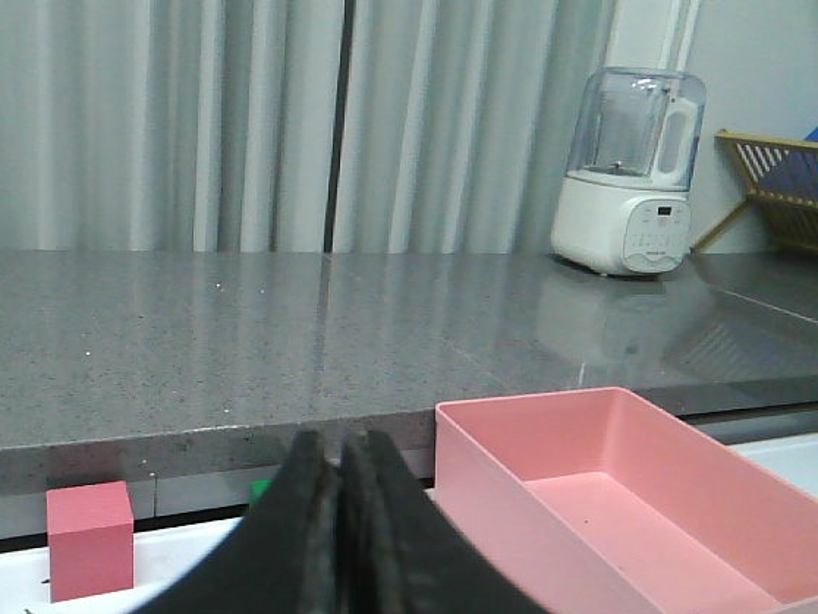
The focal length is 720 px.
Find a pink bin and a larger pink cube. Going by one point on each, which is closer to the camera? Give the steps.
Pink bin: pixel (653, 538), depth ≈ 69.2 cm
Larger pink cube: pixel (90, 519), depth ≈ 53.7 cm
Depths: 53.7 < 69.2
Closer to the camera: larger pink cube
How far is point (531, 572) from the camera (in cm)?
56.3
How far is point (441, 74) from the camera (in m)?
1.293
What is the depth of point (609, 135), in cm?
131.5
